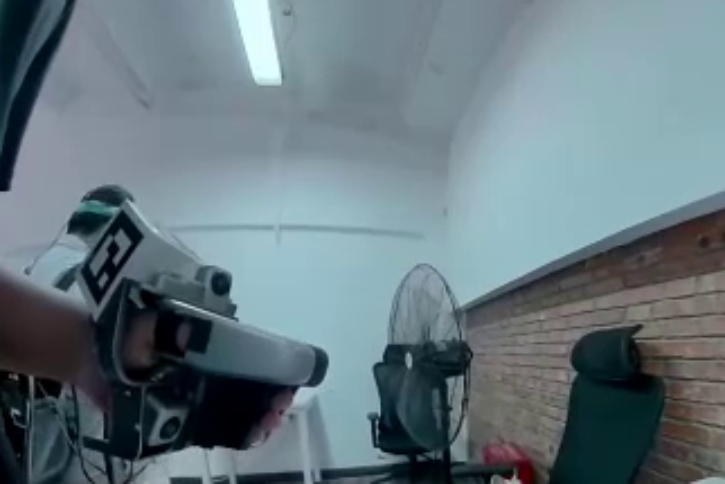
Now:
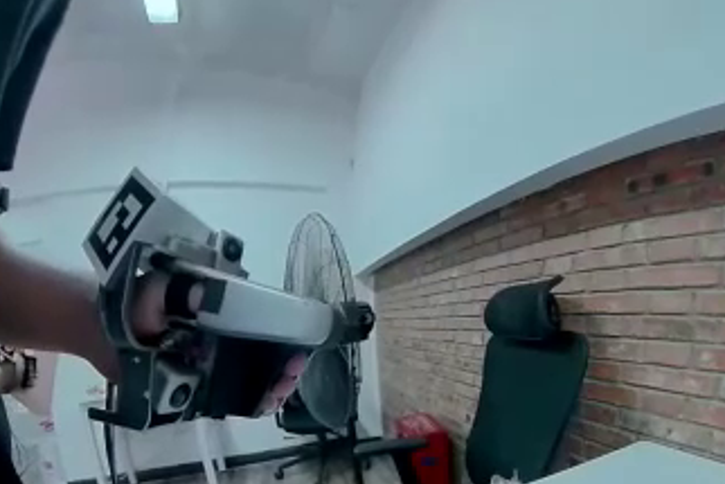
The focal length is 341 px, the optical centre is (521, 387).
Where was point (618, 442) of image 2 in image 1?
[690, 476]
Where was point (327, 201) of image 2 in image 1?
[426, 247]
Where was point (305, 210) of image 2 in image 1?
[413, 257]
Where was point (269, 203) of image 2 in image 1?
[373, 248]
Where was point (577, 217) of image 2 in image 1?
[655, 269]
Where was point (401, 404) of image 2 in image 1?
[488, 432]
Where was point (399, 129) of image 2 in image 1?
[490, 183]
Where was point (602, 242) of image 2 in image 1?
[677, 292]
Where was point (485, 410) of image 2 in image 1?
[568, 443]
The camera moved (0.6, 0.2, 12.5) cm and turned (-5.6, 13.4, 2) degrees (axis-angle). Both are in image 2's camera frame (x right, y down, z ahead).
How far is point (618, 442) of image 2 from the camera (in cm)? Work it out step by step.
Same point in image 1: (690, 476)
Lens distortion: too large to triangulate
Depth ≈ 89.2 cm
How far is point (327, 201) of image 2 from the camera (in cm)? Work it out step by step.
Same point in image 1: (426, 247)
Lens distortion: too large to triangulate
Depth ≈ 231.4 cm
